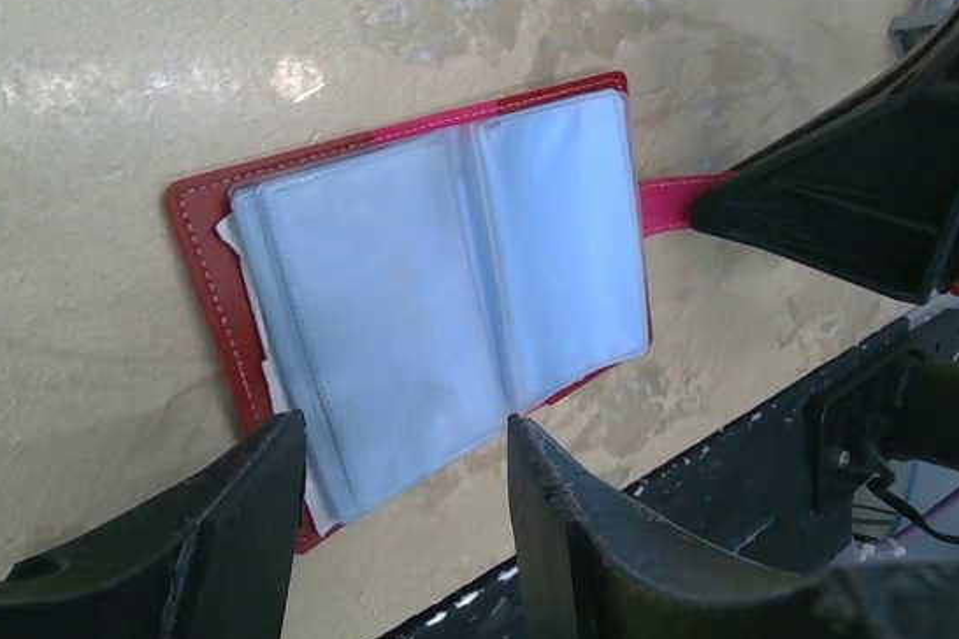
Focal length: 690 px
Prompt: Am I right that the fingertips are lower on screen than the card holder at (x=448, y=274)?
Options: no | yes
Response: yes

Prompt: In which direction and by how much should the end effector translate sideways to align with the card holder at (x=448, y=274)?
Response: right: 1.1 cm

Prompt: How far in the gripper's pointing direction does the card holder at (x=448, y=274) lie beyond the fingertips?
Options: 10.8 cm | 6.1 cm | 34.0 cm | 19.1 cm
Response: 6.1 cm

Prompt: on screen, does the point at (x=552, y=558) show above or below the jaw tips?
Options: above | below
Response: below

